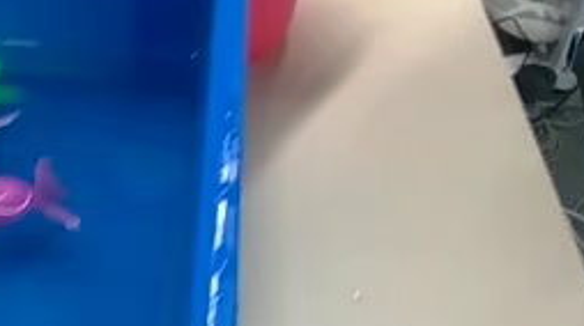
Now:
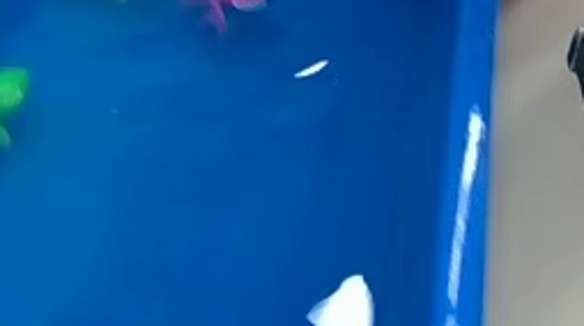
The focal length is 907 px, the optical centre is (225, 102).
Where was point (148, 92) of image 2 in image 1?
out of view
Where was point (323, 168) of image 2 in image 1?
out of view
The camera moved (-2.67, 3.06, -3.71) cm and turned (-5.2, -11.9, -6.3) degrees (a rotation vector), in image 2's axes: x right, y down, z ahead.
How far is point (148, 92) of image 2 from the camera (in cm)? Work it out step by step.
Same point in image 1: out of view, so can't triangulate
Depth by eye ≈ 30.0 cm
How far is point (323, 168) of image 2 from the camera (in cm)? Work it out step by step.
Same point in image 1: out of view, so can't triangulate
Depth by eye ≈ 27.4 cm
